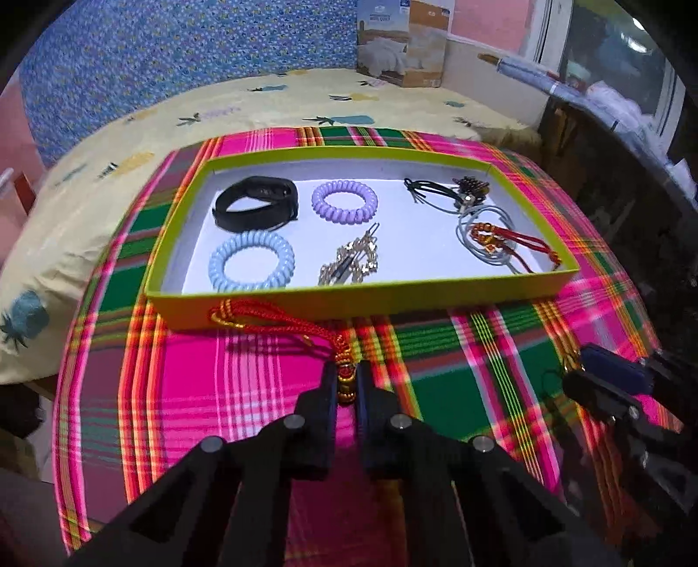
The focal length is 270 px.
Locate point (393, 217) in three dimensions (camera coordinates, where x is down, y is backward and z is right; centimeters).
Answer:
(-6.3, -19.7, 3.7)

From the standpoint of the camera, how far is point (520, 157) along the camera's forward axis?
34.4 centimetres

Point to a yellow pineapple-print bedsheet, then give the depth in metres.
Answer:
(284, 100), 0.665 metres

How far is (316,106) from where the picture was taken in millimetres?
622

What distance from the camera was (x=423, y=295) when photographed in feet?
0.434

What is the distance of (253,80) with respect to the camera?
87.5 centimetres

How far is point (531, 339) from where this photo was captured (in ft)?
0.479

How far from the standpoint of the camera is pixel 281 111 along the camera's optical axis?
587 millimetres

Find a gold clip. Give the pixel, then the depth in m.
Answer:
(351, 264), 0.161 m

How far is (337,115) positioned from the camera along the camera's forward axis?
56.8 cm

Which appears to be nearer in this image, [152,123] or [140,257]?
[140,257]

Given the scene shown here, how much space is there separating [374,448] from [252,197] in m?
0.202

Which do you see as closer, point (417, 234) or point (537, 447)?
point (537, 447)

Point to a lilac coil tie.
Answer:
[345, 202]

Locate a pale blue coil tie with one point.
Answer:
(252,261)

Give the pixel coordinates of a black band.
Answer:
[258, 203]

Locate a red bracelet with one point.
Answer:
(525, 241)

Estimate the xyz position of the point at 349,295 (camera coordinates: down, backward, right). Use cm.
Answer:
(-0.2, -12.2, 0.2)

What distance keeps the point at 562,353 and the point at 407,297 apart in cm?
12.9

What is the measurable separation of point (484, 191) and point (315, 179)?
0.157m

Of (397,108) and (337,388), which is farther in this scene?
(397,108)

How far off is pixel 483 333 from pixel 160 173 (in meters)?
0.352

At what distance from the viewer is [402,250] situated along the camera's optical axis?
0.177m
